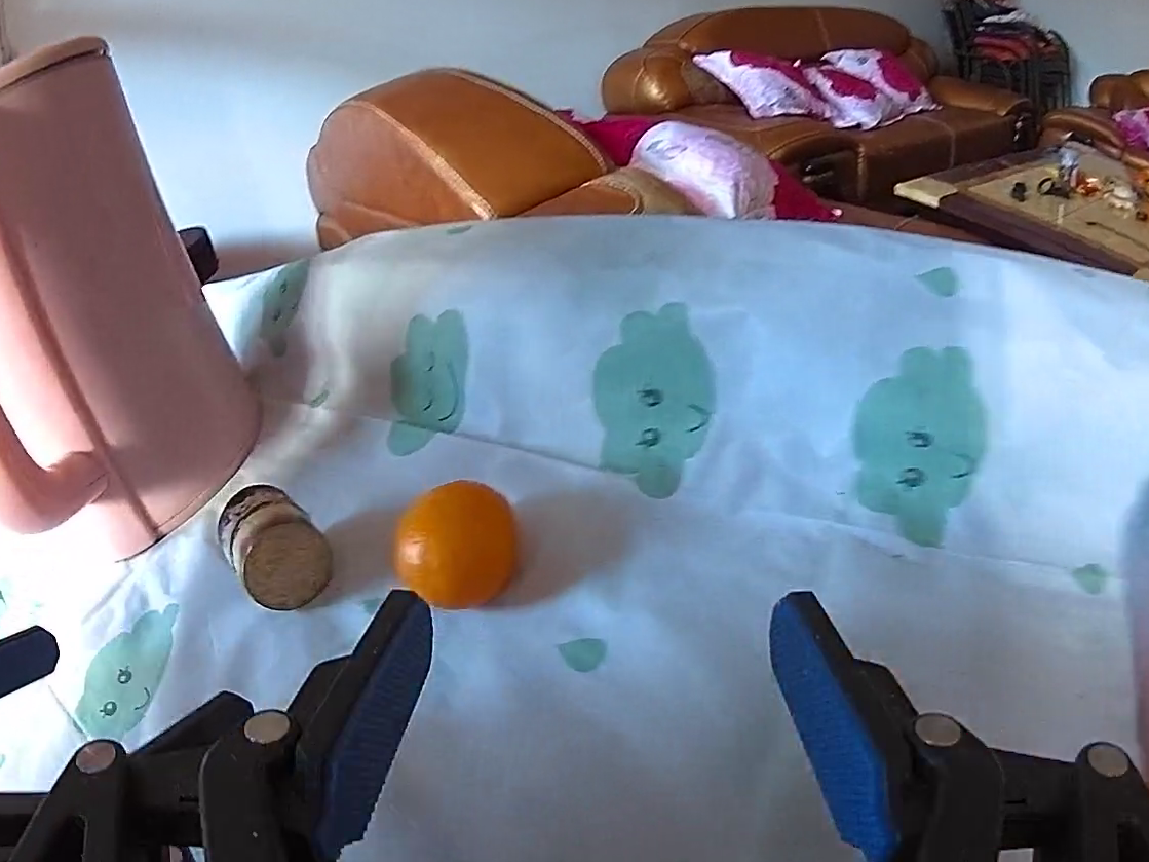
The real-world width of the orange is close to 3 centimeters.
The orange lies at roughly 17 centimeters from the camera.
